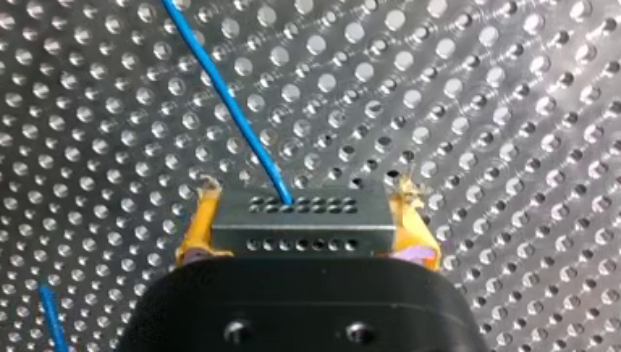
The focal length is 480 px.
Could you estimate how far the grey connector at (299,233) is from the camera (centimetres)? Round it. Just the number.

11

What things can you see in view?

I can see a grey metal block with rows of holes, blue wires, orange-yellow finger pads, a black gripper body and a metal surface covered in round dimples or holes.

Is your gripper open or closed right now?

My gripper's fingers are apart, with a grey metal block with holes between them.

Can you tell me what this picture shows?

It shows a black gripper with worn orange-yellow fingers on either side of a grey metal block with holes, with a blue wire reaching the block, over a shiny metal surface patterned with round dimples or holes.

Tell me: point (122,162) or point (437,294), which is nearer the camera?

point (437,294)

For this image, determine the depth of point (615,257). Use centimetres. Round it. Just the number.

27

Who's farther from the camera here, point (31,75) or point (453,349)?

point (31,75)

